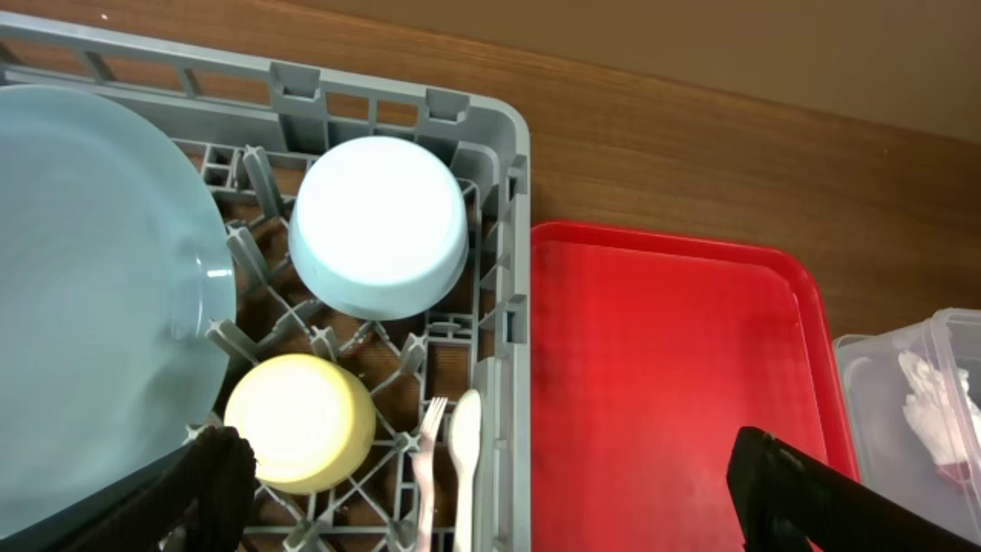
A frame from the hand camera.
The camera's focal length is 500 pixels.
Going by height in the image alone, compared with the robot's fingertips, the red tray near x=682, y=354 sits higher.
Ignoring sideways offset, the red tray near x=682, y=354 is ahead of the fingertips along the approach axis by 26.8 centimeters.
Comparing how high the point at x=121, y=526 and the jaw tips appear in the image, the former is lower.
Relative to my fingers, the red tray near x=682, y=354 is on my right.
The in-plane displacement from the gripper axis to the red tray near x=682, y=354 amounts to 15.8 centimeters to the right and 16.5 centimeters down.
